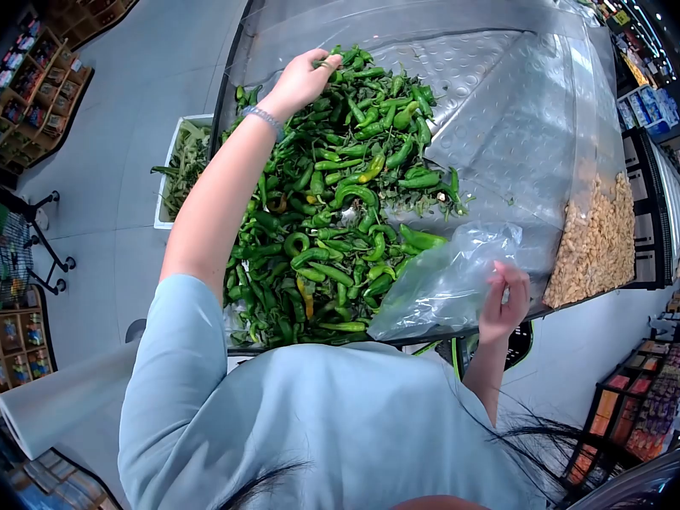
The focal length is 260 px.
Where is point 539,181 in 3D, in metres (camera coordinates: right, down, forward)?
(0.404, -0.150, 0.402)

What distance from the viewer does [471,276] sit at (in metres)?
0.302

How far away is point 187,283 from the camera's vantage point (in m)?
0.208

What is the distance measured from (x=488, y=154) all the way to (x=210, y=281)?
1.488 feet

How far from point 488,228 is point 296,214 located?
12.26 inches

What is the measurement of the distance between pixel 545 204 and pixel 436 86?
344 millimetres

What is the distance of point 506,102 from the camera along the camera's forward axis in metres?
0.312

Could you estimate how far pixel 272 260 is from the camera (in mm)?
401

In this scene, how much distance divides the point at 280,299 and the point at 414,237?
0.758ft

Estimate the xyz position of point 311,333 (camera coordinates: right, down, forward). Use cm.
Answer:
(-4.7, 13.0, 42.2)

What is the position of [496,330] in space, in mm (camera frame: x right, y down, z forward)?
(210, 101, 295)

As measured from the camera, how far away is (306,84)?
267 mm

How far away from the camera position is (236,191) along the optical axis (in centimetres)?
26.4

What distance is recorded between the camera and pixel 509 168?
38.5cm

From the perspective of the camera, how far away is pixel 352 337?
418 mm

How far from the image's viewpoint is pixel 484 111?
1.051 feet
